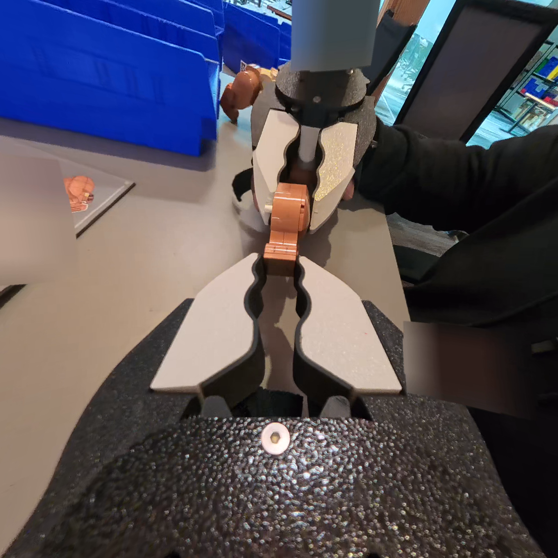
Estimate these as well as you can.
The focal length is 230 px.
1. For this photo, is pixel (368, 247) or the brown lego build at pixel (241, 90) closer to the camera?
Pixel (368, 247).
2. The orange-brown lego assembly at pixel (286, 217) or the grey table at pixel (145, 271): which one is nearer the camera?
The orange-brown lego assembly.
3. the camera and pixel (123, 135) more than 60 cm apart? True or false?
False.
